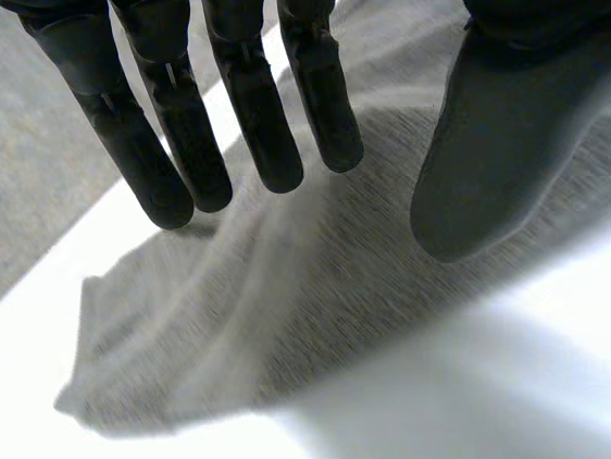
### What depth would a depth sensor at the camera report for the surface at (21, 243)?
The surface at (21, 243) appears at a camera distance of 62 cm.

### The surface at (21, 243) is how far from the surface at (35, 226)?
A string stretched from the surface at (35, 226) to the surface at (21, 243) would measure 3 cm.

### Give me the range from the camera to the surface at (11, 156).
The distance between the camera and the surface at (11, 156) comes out to 60 cm.

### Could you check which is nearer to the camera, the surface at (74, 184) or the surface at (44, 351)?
Of the surface at (74, 184) and the surface at (44, 351), the camera is closer to the surface at (44, 351).

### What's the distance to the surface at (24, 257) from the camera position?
From the lens, the surface at (24, 257) is about 63 cm away.

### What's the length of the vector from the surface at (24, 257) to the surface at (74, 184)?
Taking depth into account, the surface at (24, 257) and the surface at (74, 184) are 13 cm apart.

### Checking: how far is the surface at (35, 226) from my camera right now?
The surface at (35, 226) appears at a camera distance of 63 cm.

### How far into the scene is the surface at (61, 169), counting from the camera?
The picture puts the surface at (61, 169) at a depth of 64 cm.

